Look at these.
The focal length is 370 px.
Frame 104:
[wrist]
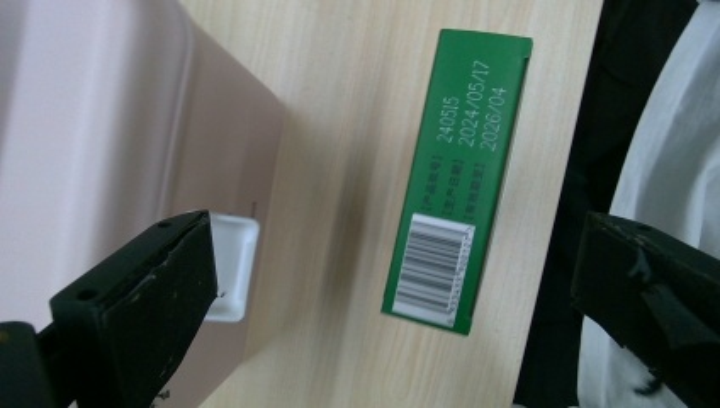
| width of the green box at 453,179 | 0.027 metres |
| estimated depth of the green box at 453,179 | 0.112 metres |
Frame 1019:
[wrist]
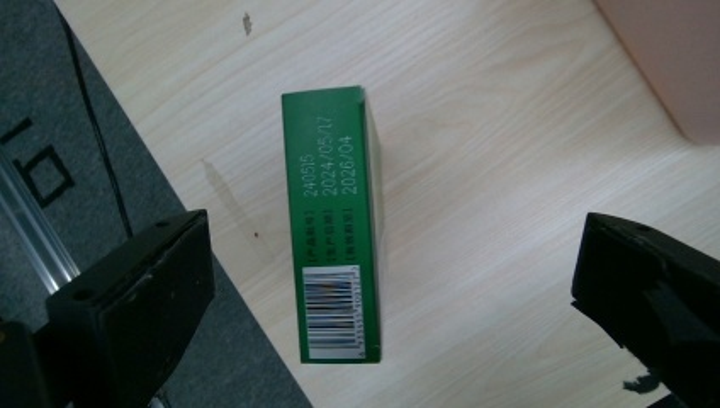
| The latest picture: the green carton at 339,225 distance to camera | 0.124 metres |
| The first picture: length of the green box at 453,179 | 0.090 metres |
